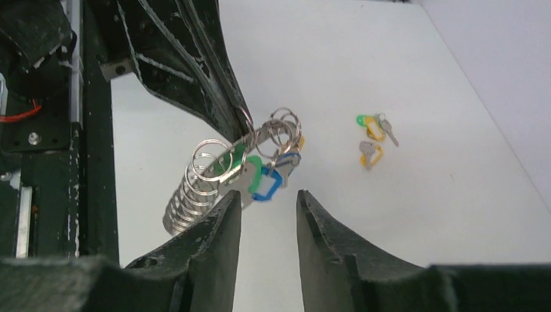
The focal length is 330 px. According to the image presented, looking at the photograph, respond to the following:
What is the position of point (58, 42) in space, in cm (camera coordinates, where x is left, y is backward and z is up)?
(24.1, -36.5, 12.6)

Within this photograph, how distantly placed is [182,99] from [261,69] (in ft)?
1.302

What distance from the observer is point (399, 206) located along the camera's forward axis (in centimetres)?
51.0

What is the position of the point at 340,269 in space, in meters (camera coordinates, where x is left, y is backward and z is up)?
(-0.013, -0.069, -0.024)

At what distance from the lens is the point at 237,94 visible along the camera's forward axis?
170 millimetres

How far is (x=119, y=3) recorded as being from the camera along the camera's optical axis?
0.168m

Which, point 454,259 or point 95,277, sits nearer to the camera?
point 95,277

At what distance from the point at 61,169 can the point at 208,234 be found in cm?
38.9

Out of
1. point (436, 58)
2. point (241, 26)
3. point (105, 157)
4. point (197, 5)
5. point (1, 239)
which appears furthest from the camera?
point (436, 58)

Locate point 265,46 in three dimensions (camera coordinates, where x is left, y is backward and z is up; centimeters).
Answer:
(1.9, -60.0, 19.6)

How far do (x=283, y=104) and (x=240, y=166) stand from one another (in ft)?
1.279

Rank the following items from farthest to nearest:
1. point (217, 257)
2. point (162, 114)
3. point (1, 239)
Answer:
point (162, 114) → point (1, 239) → point (217, 257)

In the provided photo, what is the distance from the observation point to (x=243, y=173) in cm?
17.1

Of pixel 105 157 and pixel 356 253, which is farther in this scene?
pixel 105 157

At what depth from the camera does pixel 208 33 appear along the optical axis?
16.9 centimetres

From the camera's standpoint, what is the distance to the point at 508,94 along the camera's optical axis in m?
0.641

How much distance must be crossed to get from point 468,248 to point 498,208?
0.371ft

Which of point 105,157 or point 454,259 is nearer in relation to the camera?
point 105,157

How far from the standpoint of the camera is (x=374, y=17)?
2.424 feet

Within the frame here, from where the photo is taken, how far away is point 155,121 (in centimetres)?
46.9

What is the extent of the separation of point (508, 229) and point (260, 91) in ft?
1.533

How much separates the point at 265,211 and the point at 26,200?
280mm

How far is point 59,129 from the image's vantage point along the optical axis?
41.5 centimetres
